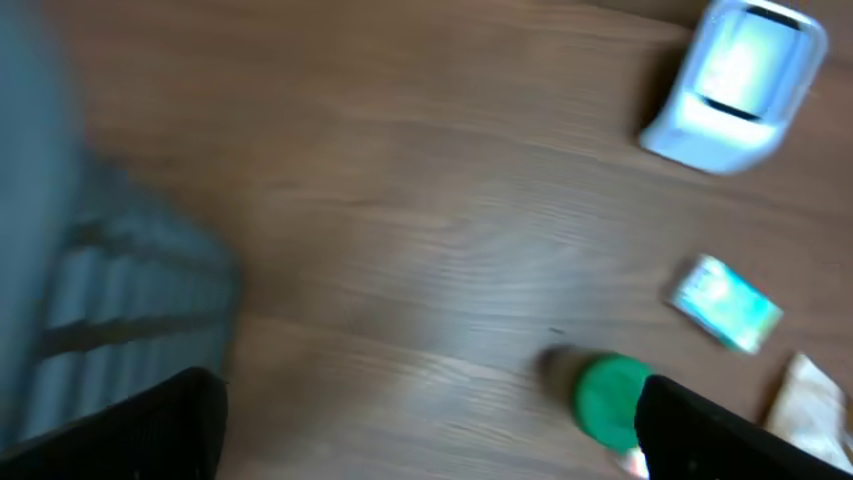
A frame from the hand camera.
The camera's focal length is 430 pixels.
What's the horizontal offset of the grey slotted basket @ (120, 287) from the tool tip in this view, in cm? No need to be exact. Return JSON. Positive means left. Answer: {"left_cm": 13}
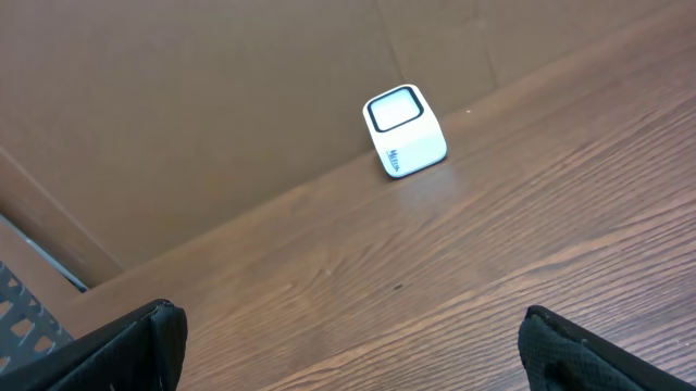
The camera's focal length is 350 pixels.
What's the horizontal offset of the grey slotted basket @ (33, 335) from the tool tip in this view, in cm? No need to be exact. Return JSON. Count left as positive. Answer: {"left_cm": 24}
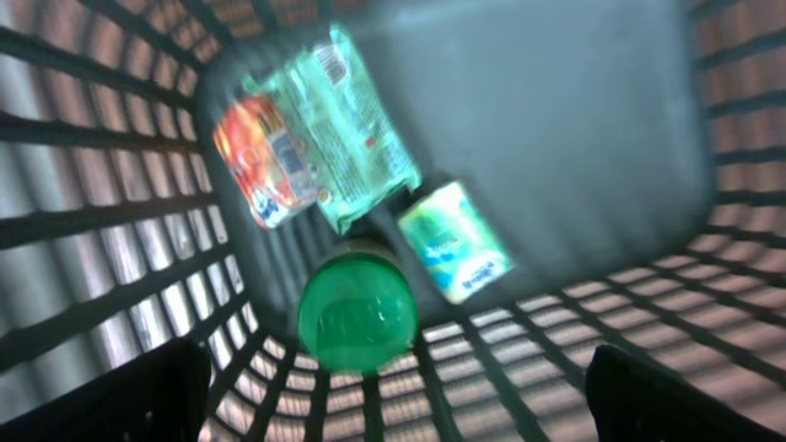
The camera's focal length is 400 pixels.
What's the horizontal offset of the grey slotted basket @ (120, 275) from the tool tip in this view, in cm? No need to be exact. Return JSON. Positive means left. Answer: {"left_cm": 12}
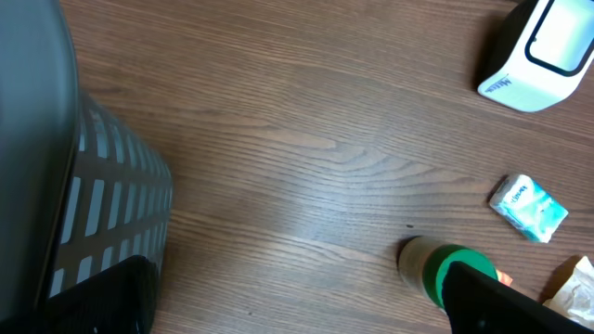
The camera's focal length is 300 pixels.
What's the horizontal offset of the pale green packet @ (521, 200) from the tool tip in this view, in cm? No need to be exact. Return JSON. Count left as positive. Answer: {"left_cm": -27}
